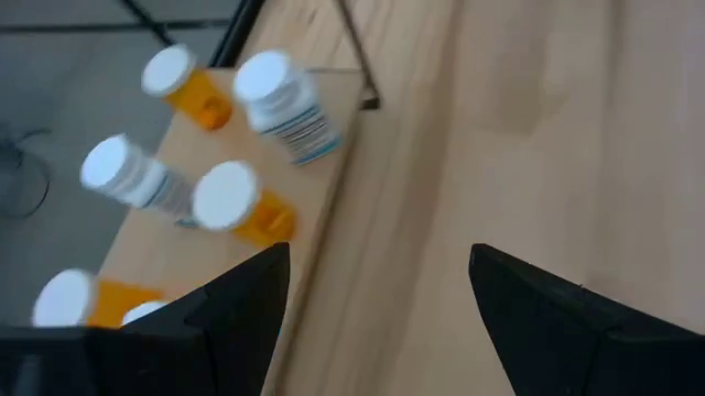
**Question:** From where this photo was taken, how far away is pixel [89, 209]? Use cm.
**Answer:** 153.7 centimetres.

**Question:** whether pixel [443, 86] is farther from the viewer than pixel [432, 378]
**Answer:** Yes.

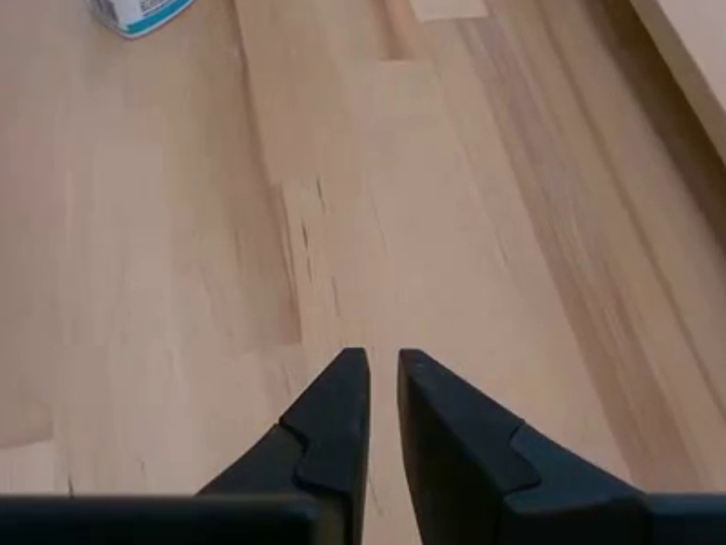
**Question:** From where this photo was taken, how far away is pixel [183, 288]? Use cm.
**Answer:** 23.0 centimetres.

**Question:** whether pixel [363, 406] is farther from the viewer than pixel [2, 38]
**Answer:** No.

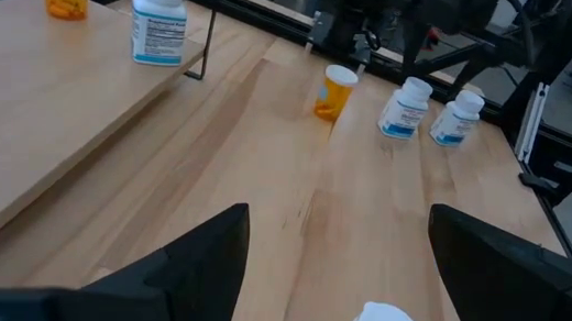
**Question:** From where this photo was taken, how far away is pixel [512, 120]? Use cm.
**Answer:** 65.7 centimetres.

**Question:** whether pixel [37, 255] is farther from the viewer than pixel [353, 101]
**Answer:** No.

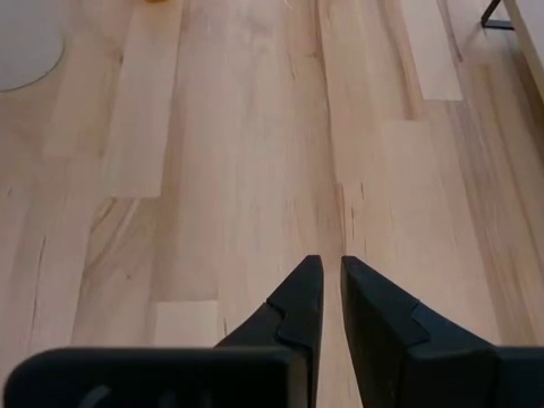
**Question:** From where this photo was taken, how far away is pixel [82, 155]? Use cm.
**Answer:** 30.0 centimetres.

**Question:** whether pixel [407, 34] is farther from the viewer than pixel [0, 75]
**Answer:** Yes.

